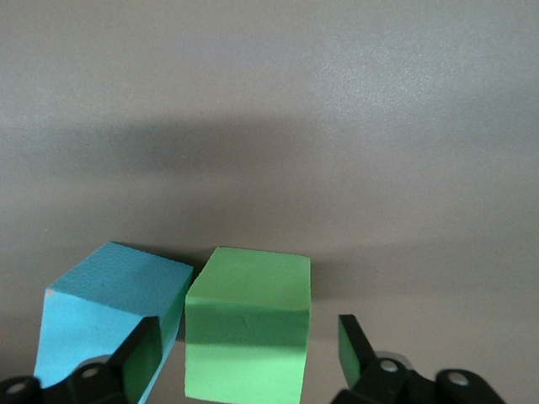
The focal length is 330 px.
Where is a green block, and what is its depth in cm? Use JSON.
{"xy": [246, 332], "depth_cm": 15.2}
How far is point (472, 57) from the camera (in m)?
0.170
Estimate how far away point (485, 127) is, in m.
0.179
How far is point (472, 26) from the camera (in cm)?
16.6
